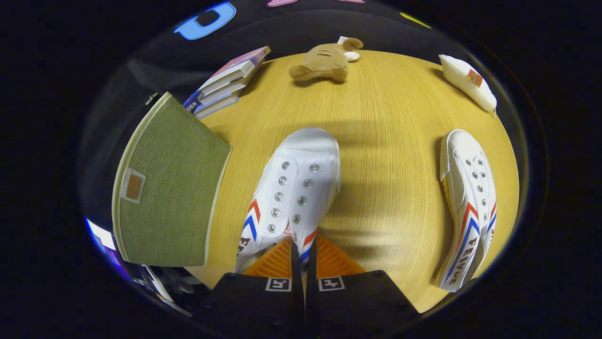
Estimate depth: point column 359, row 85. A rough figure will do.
Its depth is about 25 cm.
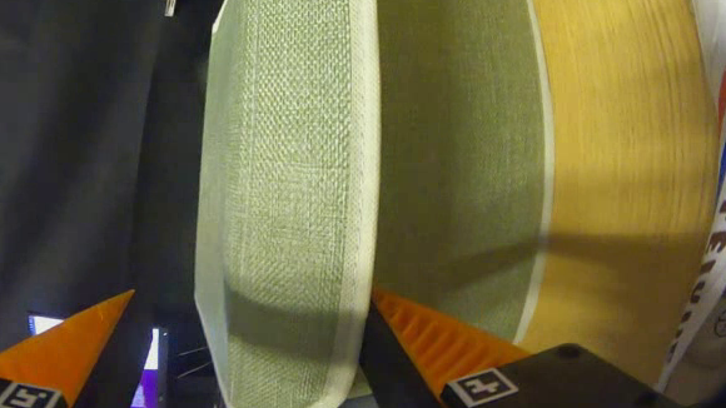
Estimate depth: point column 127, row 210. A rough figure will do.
Its depth is about 93 cm.
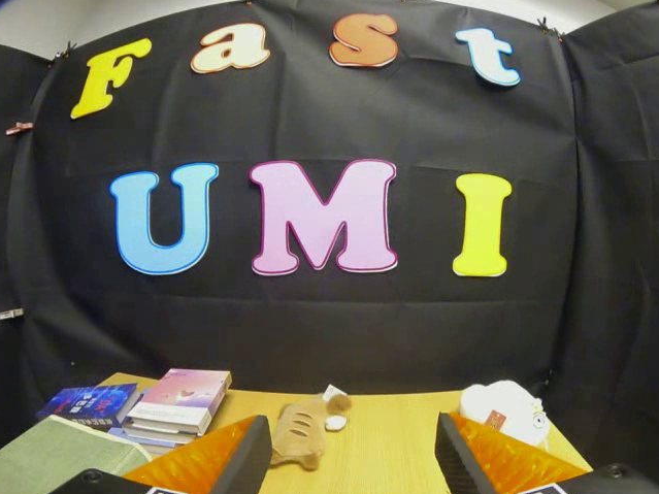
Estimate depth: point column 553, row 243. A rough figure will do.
Its depth is about 86 cm.
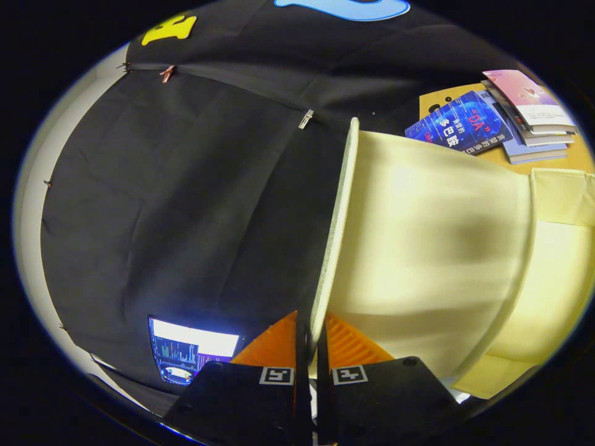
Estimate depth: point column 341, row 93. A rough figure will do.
Its depth is about 65 cm.
